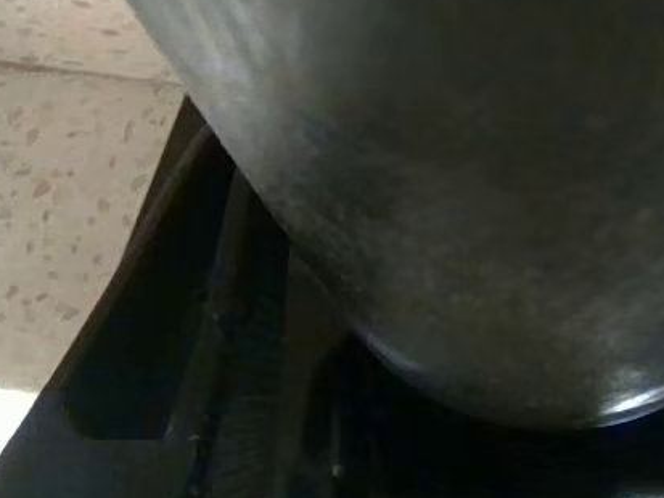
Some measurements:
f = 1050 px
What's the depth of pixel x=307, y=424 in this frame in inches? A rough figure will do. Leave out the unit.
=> 5
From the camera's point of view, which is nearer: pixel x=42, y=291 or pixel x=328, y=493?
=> pixel x=328, y=493
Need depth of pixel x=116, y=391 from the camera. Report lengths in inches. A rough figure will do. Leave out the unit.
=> 4
